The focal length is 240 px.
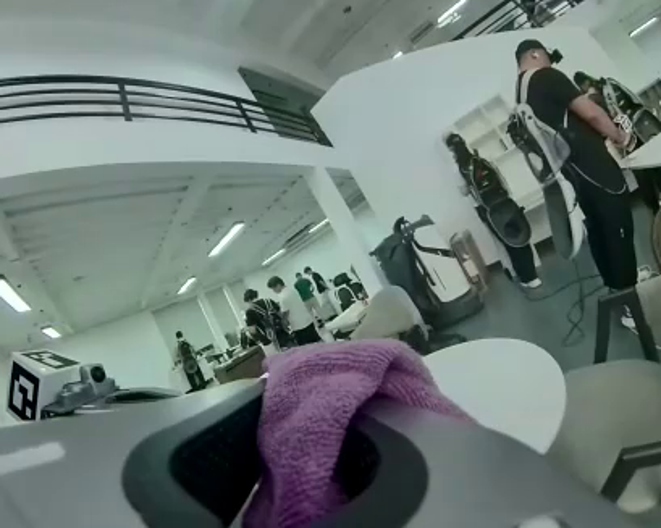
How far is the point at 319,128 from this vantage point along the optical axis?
426.5 cm

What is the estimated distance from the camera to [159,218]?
2684 millimetres

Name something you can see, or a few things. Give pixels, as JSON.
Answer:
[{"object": "purple cloth", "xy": [325, 412]}]

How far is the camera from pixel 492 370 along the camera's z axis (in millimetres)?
487

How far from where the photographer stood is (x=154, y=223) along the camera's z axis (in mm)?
2708

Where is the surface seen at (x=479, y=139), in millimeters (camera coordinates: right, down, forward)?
(1902, -1514, 2725)

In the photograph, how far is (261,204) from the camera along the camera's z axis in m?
4.020

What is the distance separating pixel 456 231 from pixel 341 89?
2849mm

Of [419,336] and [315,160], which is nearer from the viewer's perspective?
[419,336]

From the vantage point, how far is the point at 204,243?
4.219 metres

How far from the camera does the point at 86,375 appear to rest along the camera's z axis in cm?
15.0

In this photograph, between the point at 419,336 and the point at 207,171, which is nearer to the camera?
the point at 419,336

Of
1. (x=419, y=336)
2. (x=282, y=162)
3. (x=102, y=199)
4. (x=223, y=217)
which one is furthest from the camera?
(x=223, y=217)

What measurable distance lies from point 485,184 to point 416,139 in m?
1.432

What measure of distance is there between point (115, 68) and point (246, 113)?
180.3cm

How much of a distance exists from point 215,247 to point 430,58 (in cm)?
446.8

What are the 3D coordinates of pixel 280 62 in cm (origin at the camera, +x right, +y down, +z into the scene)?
(-89.7, -433.6, 426.1)

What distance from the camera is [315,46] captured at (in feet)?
15.947
